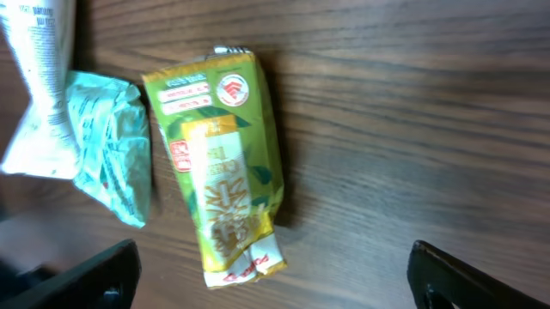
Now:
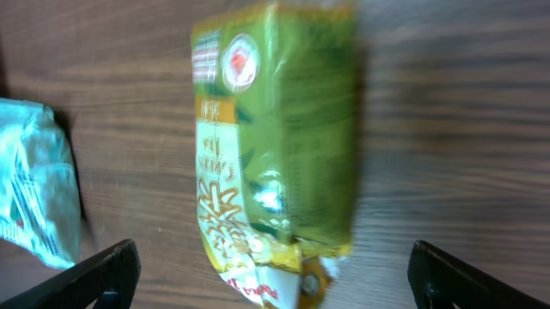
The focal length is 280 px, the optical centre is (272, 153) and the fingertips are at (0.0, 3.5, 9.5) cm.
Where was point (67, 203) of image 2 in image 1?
[142, 171]
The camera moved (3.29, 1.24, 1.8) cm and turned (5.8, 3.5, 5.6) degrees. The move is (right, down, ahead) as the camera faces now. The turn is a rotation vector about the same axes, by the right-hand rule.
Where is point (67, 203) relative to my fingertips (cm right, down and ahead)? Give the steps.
Same point in image 1: (142, 171)
Lens distortion: small
Corrected for the turn = (142, 171) rotated by (-5.8, -3.5, -5.6) degrees = (122, 215)
Disparity in x = 122 − 67 = 55 px
Pixels from centre = 122 − 272 = -150 px
Depth = (focal length × move right − pixels from centre × move ahead) / disparity = (280 × 3.29 − (-150) × 1.8) / 55 = (921.2 − (-270)) / 55 = 1191.2 / 55 = 21.7 cm
Right of the camera ≈ -16.1 cm
Down from the camera ≈ 4.0 cm
From the fingertips = (right, down, depth) − fingertips = (-16.1, 4.0, 21.7) − (0.0, 3.5, 9.5) = (-16.1, 0.5, 12.2) cm
If I closed now, would that point be between the fingertips? no
